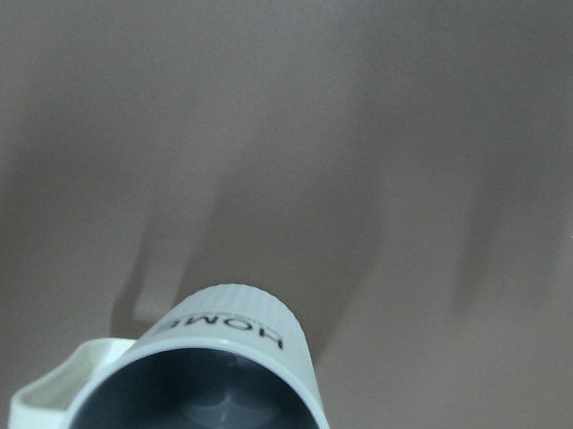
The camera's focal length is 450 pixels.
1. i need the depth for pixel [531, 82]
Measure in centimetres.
22.5 centimeters
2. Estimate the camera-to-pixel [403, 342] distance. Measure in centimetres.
23.0 centimeters
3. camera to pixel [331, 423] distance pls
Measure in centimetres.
23.2 centimeters
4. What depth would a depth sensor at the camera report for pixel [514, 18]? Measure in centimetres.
22.3 centimeters
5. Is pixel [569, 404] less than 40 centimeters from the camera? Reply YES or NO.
YES
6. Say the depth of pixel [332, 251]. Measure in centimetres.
22.8 centimeters
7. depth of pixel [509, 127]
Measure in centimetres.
22.6 centimeters
